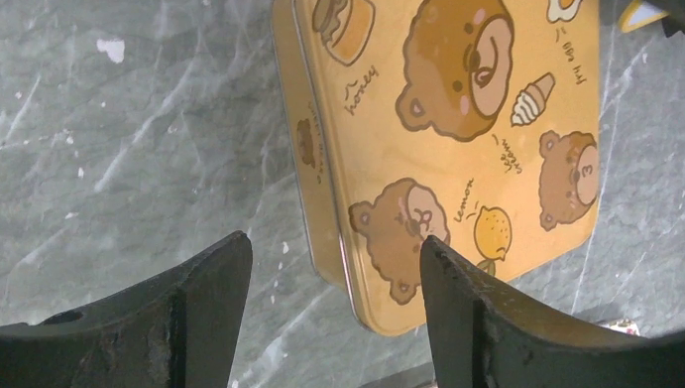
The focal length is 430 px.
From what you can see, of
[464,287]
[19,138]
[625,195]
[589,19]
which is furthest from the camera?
[625,195]

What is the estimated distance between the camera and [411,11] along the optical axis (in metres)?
0.20

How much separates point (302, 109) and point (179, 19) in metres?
0.08

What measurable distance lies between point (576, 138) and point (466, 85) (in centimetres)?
9.4

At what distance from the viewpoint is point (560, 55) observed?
24.3 centimetres

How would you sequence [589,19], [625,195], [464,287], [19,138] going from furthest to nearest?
[625,195]
[589,19]
[19,138]
[464,287]

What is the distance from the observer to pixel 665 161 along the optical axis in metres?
0.41

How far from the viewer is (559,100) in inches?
9.86

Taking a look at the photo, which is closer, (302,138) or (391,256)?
(391,256)

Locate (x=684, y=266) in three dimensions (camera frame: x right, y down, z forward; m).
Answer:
(0.358, 0.076, 0.435)

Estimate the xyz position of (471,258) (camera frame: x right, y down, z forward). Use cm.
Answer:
(7.0, 3.5, 23.2)

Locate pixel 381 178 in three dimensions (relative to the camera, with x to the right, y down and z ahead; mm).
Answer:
(18, -8, 202)

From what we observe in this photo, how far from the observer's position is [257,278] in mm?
245

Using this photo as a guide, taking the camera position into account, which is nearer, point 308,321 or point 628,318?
point 308,321

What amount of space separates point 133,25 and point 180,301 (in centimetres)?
17.7

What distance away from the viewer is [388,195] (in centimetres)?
20.4

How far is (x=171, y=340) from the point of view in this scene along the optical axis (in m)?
0.09

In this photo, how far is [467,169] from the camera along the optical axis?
227mm

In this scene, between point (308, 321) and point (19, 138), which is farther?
point (308, 321)

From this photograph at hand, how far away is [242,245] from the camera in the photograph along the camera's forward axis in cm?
13.8

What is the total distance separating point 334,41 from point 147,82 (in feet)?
0.33

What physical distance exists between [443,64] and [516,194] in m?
0.09

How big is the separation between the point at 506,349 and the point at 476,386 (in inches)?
0.77
